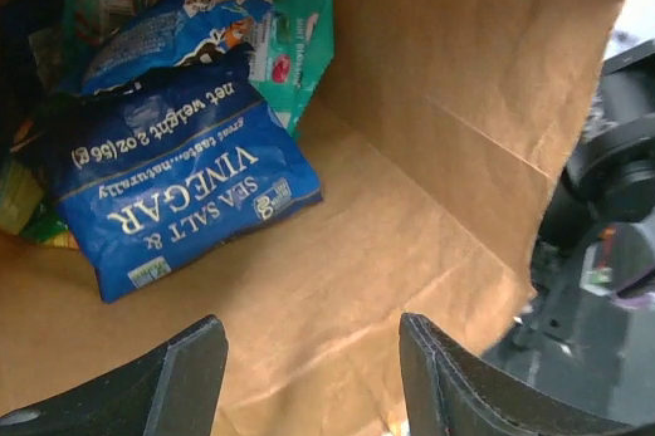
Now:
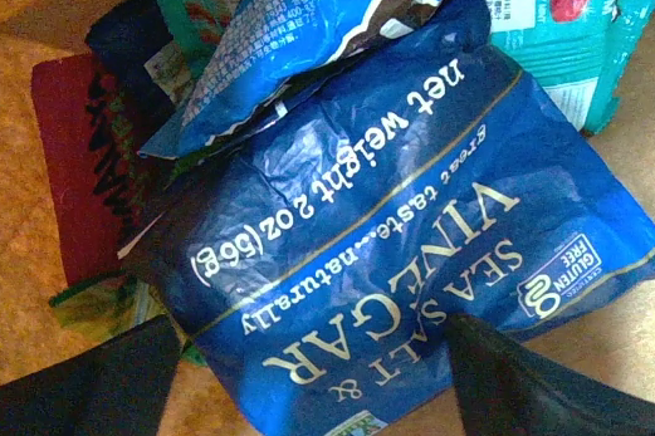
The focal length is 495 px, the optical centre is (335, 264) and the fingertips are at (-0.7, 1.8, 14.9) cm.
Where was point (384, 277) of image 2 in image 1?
[183, 178]
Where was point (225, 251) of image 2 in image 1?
[94, 152]
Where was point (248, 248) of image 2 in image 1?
[108, 153]
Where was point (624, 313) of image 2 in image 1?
[297, 220]
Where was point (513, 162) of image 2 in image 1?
[256, 140]
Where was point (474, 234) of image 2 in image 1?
[235, 172]
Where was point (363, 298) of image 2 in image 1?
[171, 186]
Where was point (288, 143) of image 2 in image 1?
[140, 104]
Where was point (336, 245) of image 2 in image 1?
[160, 159]
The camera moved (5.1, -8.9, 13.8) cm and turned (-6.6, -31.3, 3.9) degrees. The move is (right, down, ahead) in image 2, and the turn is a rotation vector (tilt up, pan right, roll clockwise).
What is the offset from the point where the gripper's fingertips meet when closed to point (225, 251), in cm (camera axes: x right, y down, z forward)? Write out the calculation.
Same point in image 1: (94, 152)
Lens distortion: small
Corrected for the turn = (94, 152) rotated by (6.6, 31.3, -3.9) degrees = (370, 111)
Shift in x = 370 - 225 = 145 px
Pixels from centre = 370 - 335 = 35 px
Depth = (focal length * move right - pixels from centre * move ahead) / shift = (495 * 5.1 - 35 * 13.8) / 145 = (2524.5 - 483) / 145 = 2041.5 / 145 = 14.1 cm
Right of the camera = (x - centre x) * depth / focal length = (225 - 335) * 14.1 / 495 = -3.1 cm
Down from the camera = (y - centre y) * depth / focal length = (251 - 264) * 14.1 / 495 = -0.4 cm
Offset = (right, down, depth) - fingertips = (-3.1, -0.4, 14.1) - (-0.7, 1.8, 14.9) = (-2.4, -2.2, -0.8) cm
Between the fingers? no
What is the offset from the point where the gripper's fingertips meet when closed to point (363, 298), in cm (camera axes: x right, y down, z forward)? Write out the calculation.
Same point in image 1: (171, 186)
Lens distortion: small
Corrected for the turn = (171, 186) rotated by (6.6, 31.3, -3.9) degrees = (442, 130)
Shift in y = 130 - 298 = -168 px
Pixels from centre = 130 - 264 = -134 px
Depth = (focal length * move down - pixels from centre * move ahead) / shift = (495 * (-8.9) - (-134) * 13.8) / (-168) = (-4405.5 - (-1849.2)) / (-168) = -2556.3 / (-168) = 15.2 cm
Right of the camera = (x - centre x) * depth / focal length = (363 - 335) * 15.2 / 495 = 0.9 cm
Down from the camera = (y - centre y) * depth / focal length = (298 - 264) * 15.2 / 495 = 1.0 cm
Offset = (right, down, depth) - fingertips = (0.9, 1.0, 15.2) - (-0.7, 1.8, 14.9) = (1.6, -0.8, 0.3) cm
Between the fingers? maybe
